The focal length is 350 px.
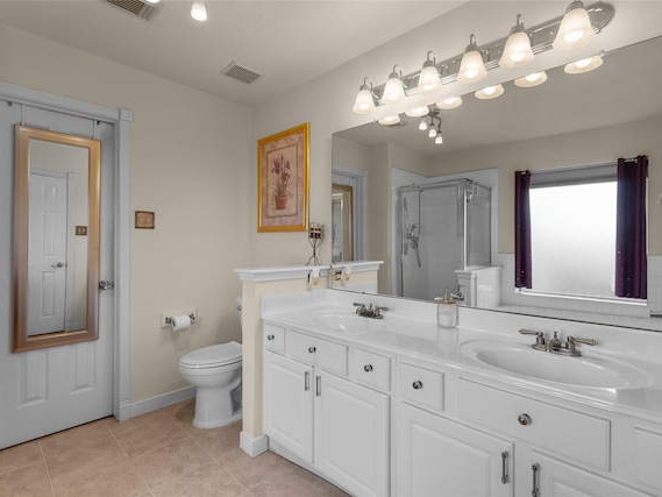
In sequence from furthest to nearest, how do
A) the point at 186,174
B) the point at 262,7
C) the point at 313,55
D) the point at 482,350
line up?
the point at 186,174 → the point at 313,55 → the point at 262,7 → the point at 482,350

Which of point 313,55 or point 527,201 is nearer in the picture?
point 527,201

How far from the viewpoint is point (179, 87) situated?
2.85m

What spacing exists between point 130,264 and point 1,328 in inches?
31.5

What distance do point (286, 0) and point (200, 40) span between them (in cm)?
70

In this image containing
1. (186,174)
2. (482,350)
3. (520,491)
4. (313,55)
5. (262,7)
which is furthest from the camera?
(186,174)

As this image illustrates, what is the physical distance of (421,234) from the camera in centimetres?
200

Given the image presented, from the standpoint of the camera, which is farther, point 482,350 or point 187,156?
point 187,156

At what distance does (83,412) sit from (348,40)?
10.3 feet

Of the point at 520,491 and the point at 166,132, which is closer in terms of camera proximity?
the point at 520,491

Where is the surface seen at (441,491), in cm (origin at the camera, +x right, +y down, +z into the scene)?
(42, 92, 131)

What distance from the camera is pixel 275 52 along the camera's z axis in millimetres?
2366

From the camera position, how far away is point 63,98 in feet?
7.59

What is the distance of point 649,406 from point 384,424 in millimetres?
896

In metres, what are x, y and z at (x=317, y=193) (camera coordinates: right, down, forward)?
(-0.11, -0.42, 2.66)

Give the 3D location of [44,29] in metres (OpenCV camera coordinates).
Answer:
(-1.77, -1.35, 2.14)

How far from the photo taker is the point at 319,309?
2.32 m

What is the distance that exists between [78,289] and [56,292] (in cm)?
13

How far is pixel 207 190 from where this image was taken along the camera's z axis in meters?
3.04

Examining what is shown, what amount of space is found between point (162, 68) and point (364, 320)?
2372 millimetres

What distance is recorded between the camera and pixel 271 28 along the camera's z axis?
212 centimetres

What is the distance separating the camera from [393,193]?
2.13 metres

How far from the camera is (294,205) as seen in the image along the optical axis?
282 cm
